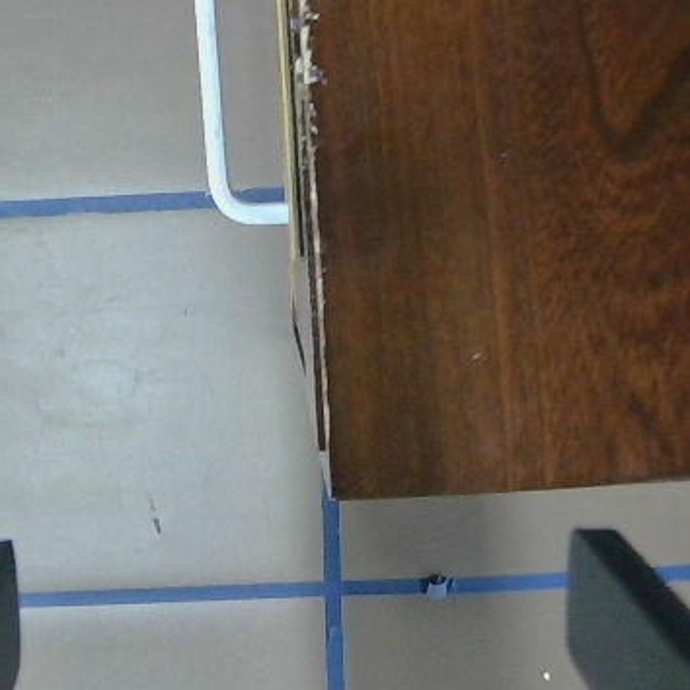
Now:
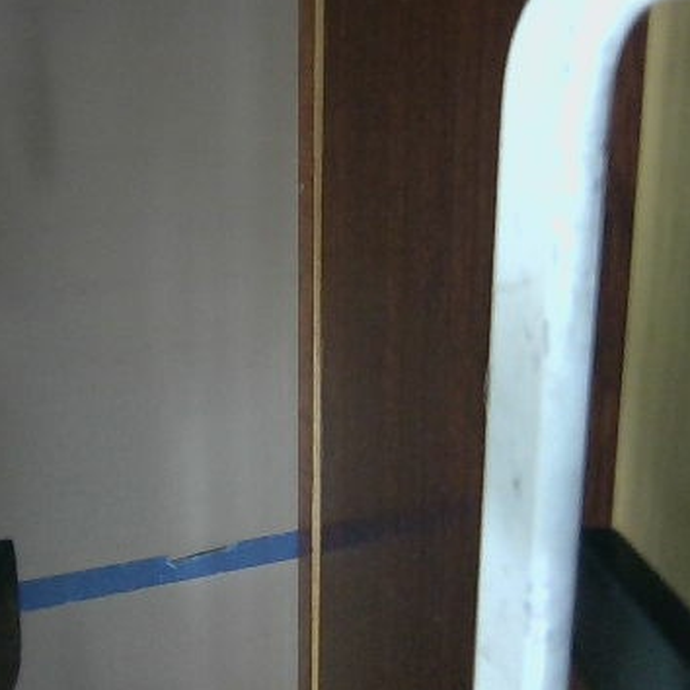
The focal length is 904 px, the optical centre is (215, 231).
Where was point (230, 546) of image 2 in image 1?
[244, 193]
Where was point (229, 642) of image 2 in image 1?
[246, 253]
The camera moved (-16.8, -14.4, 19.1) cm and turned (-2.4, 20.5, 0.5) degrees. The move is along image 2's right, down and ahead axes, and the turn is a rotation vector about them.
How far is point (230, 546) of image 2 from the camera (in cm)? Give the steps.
Same point in image 1: (244, 193)
Lens distortion: small
With the camera's turn undone = (244, 193) rotated by (2.4, -20.5, -0.5) degrees = (-91, 153)
Shift in y = 153 - 546 = -393 px
Pixels from centre = 153 - 231 = -78 px
Depth = (focal length · move down - pixels from centre · move ahead) / shift = (904 · (-14.4) - (-78) · 19.1) / (-393) = (-13017.6 - (-1489.8)) / (-393) = -11527.8 / (-393) = 29.3 cm
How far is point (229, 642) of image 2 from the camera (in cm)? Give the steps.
Same point in image 1: (246, 253)
Lens distortion: small
With the camera's turn undone = (246, 253) rotated by (2.4, -20.5, -0.5) degrees = (-88, 216)
Shift in y = 216 - 642 = -426 px
Pixels from centre = 216 - 231 = -15 px
Depth = (focal length · move down - pixels from centre · move ahead) / shift = (904 · (-14.4) - (-15) · 19.1) / (-426) = (-13017.6 - (-286.5)) / (-426) = -12731.1 / (-426) = 29.9 cm
